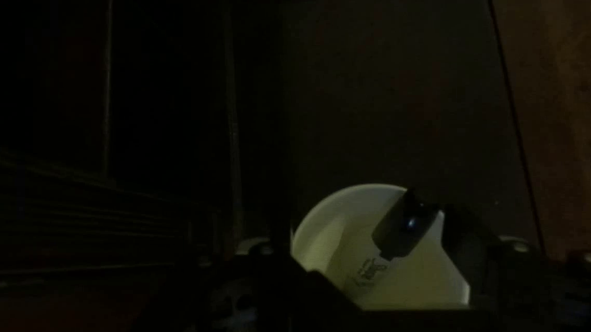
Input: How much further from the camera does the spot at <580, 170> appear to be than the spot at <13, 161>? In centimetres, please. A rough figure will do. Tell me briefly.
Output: Estimated 12cm.
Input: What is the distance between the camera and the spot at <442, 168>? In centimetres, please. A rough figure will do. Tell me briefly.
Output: About 29cm from the camera.
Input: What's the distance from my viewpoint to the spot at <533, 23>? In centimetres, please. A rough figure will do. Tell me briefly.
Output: Roughly 30cm from the viewpoint.
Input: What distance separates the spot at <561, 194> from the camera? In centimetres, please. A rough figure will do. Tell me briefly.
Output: 27cm, roughly.
